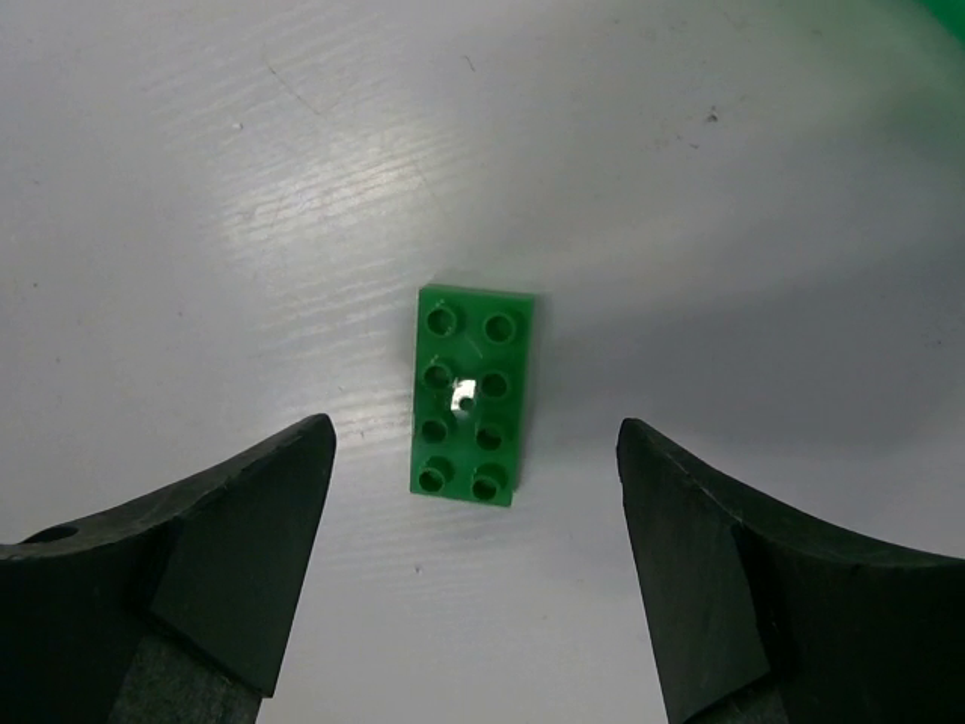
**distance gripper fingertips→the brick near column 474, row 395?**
0.020 metres

